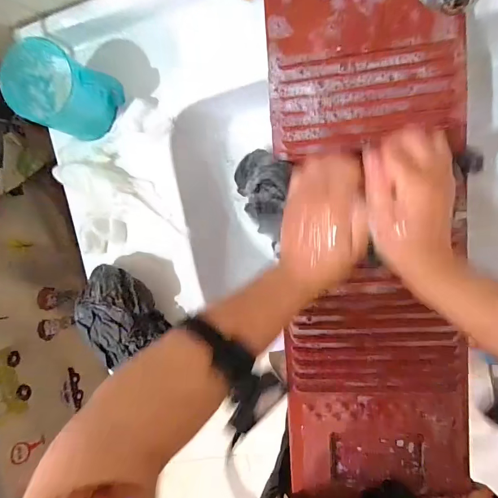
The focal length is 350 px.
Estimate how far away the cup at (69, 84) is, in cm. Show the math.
Opposite edges: (3, 58), (112, 125)
Physical size ≈ 14.8 cm
Size in pixels = √((112 − 3)² + (125 − 58)²) = 128 px
Depth = focal length × physical size ÷ size in pixels = 350 × 14.8 ÷ 128 = 40.5 cm
